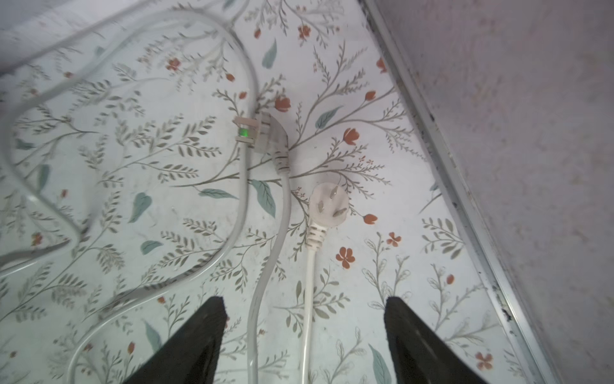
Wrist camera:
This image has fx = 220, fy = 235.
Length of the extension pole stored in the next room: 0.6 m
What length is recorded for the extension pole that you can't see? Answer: 0.6 m
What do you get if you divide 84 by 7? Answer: Dividing 84 by 7 gives 12.
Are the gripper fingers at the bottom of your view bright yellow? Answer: No, they're black.
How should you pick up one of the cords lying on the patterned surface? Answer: Grip it gently by its plug end and lift slowly so the cord doesn't snag or get yanked.
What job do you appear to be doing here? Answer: Possibly picking up or sorting cables.
Estimate the camera's range to the white plug @ (x=328, y=205). [cm] Answer: approximately 17.4 cm
Tell me if the point at (x=389, y=78) is beyond 9 cm from the camera. (yes/no) Answer: yes
Between the white plug @ (x=328, y=205) and the point at (x=389, y=78), how far is it? [cm] Answer: approximately 13.3 cm
